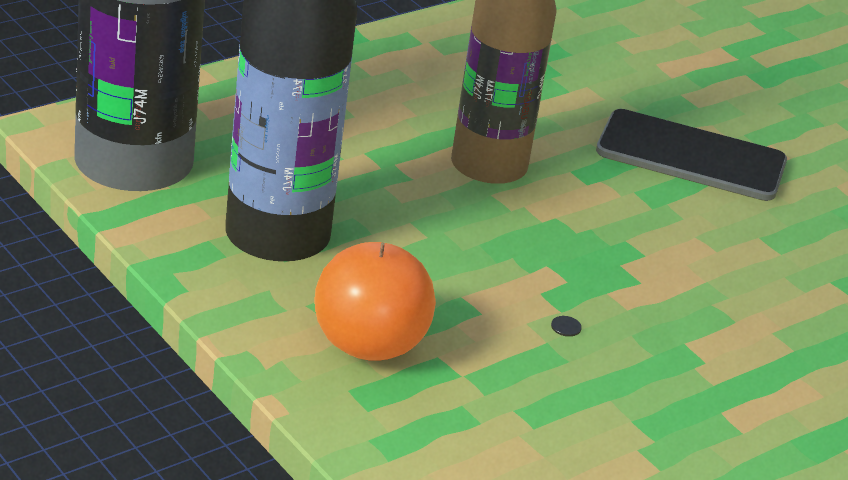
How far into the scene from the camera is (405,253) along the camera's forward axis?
1343 mm

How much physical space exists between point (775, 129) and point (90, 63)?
57.1 cm

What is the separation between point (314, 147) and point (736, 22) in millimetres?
564

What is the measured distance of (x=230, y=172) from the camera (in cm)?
142.8

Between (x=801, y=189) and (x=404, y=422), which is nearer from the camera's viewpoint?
(x=404, y=422)

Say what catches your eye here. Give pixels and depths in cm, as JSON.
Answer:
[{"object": "coin", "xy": [566, 326], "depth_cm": 141.2}]

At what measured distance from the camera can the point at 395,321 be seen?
4.318 ft

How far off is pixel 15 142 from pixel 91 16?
0.491 ft

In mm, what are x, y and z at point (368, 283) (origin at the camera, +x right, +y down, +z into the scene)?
(-36, 28, 1314)

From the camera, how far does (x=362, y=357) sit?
1338mm

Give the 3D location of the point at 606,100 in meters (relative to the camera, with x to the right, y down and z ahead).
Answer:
(0.149, -0.114, 1.672)

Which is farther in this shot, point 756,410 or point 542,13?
point 542,13

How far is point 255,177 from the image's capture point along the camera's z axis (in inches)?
55.17

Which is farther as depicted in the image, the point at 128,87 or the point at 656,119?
the point at 656,119

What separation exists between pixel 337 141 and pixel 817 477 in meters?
0.393

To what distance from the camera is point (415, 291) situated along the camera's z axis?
1323 millimetres

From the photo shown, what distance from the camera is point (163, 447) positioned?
2.345 m

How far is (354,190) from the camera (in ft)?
4.988
